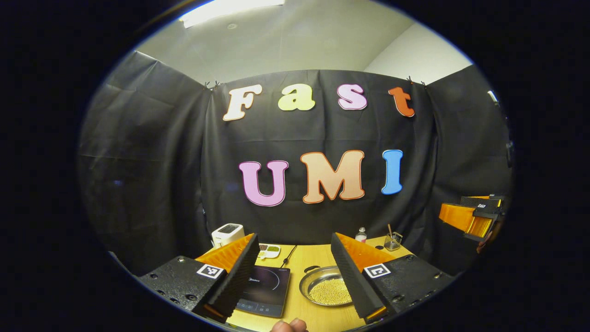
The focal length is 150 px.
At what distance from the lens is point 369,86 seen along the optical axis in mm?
712

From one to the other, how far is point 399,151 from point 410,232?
0.615 meters

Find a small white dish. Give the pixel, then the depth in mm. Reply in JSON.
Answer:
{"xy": [268, 251], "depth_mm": 696}

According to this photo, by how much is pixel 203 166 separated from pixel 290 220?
668 millimetres

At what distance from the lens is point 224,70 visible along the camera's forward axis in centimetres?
133.7

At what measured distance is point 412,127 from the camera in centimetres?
69.8

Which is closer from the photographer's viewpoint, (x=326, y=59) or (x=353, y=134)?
(x=353, y=134)

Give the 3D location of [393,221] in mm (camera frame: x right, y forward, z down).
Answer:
(611, 713, 369)

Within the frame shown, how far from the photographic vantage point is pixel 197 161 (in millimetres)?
834

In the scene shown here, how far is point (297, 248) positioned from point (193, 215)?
0.699 metres

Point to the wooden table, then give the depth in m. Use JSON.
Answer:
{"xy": [318, 256], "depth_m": 0.641}

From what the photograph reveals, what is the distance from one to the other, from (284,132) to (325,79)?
1.537ft

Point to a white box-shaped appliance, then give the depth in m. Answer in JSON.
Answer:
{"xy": [227, 233], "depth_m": 0.636}

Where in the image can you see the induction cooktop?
(266, 291)

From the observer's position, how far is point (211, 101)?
83.5 cm

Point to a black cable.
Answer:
[285, 261]

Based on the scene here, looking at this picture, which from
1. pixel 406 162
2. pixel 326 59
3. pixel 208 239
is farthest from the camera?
pixel 326 59

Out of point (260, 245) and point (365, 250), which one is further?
point (260, 245)

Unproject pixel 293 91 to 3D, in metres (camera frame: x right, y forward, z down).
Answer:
(-0.010, 0.765, -0.520)

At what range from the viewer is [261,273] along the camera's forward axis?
1.459 ft

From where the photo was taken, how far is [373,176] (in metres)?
0.727

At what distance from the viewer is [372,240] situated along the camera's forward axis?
71.6 centimetres

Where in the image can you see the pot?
(325, 291)
